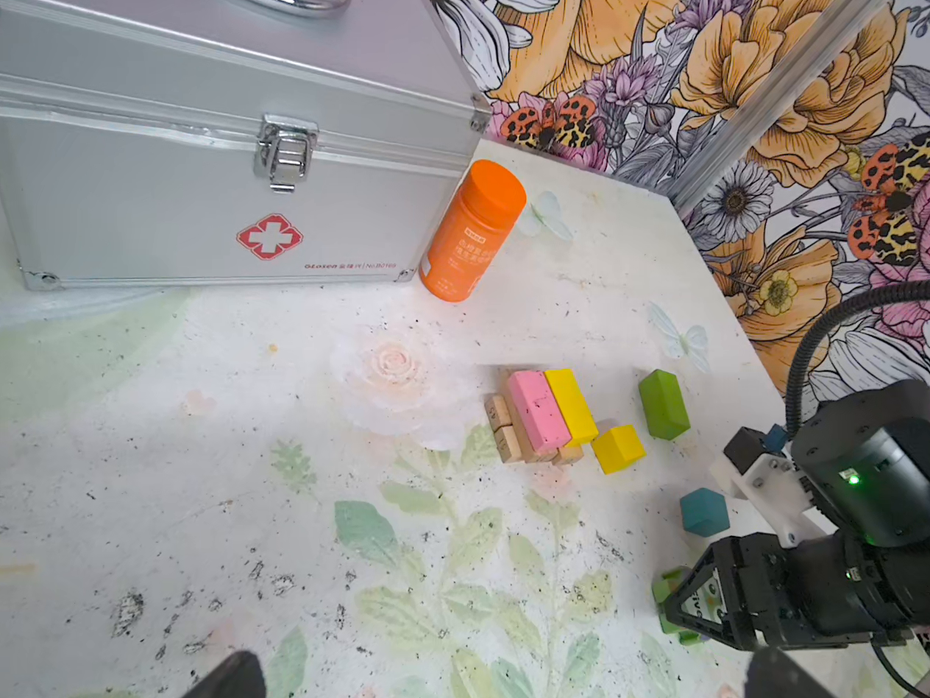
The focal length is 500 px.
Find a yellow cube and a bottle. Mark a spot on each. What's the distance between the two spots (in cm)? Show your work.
Yellow cube: pixel (567, 394), depth ≈ 41.1 cm
Bottle: pixel (489, 201), depth ≈ 37.8 cm
Gap in the image plane ≈ 15.1 cm
Depth gap = 41.1 - 37.8 = 3.3 cm
Total distance = √(gap in the image plane² + depth gap²) = √(15.1² + 3.3²) = 15.5 cm
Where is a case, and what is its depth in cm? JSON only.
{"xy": [229, 127], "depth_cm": 26.0}
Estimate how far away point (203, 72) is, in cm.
23.4
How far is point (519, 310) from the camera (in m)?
0.501
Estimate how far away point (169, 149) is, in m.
0.255
